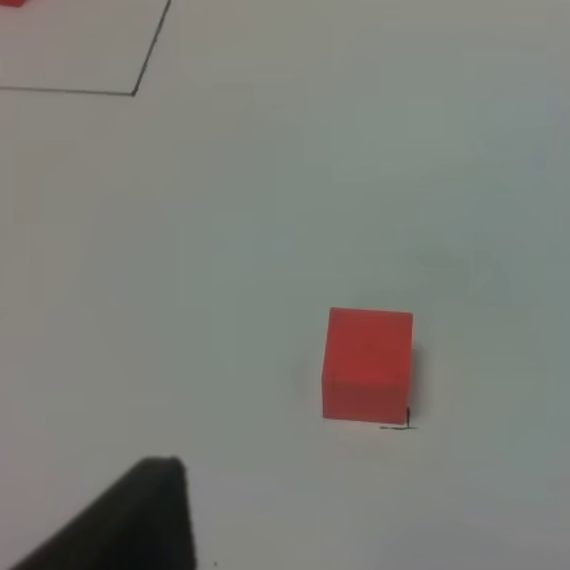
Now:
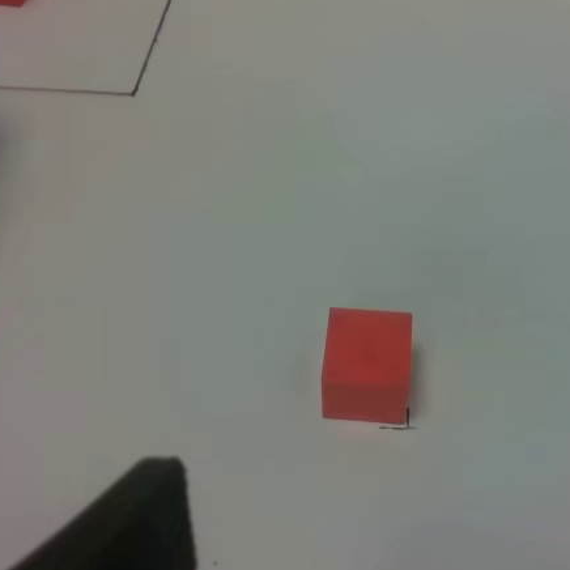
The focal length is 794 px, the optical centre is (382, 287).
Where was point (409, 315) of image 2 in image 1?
[410, 315]
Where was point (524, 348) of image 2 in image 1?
[525, 348]
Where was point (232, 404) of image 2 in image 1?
[231, 404]
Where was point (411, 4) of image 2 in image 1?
[411, 4]
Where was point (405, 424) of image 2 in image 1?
[406, 423]
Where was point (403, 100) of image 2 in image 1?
[403, 99]
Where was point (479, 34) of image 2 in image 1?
[479, 34]
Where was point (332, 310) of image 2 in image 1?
[333, 310]
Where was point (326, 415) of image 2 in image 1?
[325, 415]
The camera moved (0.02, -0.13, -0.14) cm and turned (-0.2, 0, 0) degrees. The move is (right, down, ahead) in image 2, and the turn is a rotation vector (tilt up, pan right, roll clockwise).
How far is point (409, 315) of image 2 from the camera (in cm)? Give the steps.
Match in image 1: (410, 315)
Lens distortion: small
With the camera's turn undone = (410, 315) rotated by (0.2, 0, 0) degrees = (410, 312)
Disparity in y = 312 - 315 = -3 px, too small to triangulate
Depth by eye: about 38.5 cm
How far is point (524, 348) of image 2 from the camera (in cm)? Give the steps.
Match in image 1: (525, 348)
Lens distortion: small
With the camera's turn undone = (525, 348) rotated by (0.2, 0, 0) degrees = (525, 345)
Disparity in y = 345 - 348 = -3 px, too small to triangulate
Depth by eye: about 41.9 cm
